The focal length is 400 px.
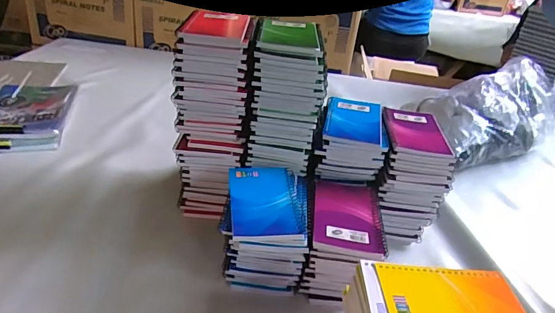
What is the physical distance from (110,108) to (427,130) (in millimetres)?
676

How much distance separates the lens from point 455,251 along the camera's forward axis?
0.633 m

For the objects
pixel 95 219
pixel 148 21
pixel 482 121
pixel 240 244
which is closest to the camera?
pixel 240 244

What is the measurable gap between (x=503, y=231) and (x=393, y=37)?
1637 mm

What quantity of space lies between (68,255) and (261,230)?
0.276 m

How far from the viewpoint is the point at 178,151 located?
1.931 feet

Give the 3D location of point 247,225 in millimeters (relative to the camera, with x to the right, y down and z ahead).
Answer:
(-35, 79, 461)

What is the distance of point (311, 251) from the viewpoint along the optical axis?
0.482m

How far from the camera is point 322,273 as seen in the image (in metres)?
0.499

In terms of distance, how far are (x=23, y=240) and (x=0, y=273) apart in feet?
0.190

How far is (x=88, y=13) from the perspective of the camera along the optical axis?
1.298 metres

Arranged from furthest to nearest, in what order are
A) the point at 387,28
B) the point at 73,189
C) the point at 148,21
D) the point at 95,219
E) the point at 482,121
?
the point at 387,28 → the point at 148,21 → the point at 482,121 → the point at 73,189 → the point at 95,219

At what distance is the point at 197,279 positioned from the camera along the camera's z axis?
53.8cm

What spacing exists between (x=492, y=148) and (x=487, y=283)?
0.549 meters

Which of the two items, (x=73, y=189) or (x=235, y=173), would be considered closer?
(x=235, y=173)

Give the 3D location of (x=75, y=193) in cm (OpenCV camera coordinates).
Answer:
(-32.5, 5.9, 65.0)

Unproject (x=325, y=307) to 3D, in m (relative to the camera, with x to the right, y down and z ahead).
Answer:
(0.061, 0.191, 0.511)

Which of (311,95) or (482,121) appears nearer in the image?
(311,95)

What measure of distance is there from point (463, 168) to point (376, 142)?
0.381 m

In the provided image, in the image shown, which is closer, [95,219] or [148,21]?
[95,219]

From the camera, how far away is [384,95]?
1.196m

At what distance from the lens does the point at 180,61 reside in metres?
0.518

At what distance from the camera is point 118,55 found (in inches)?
48.90
